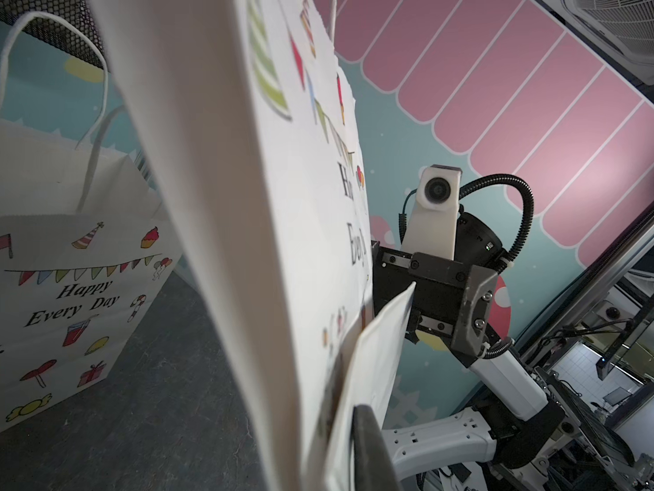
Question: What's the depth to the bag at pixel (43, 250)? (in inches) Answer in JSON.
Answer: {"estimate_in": 9.2}

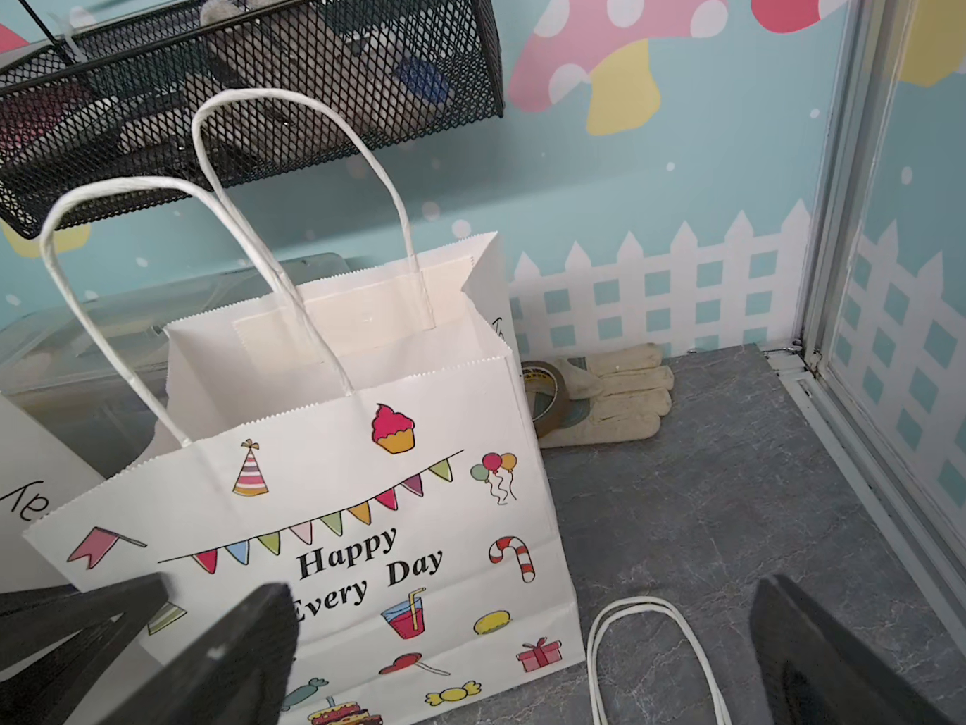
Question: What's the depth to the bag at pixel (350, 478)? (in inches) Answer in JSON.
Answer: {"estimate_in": 8.4}

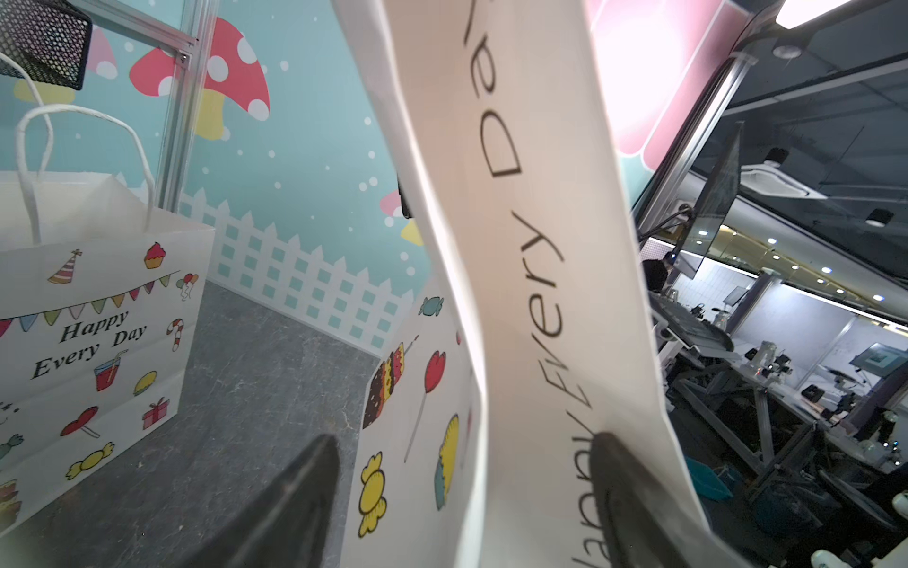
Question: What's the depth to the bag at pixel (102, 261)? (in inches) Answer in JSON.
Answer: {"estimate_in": 10.9}

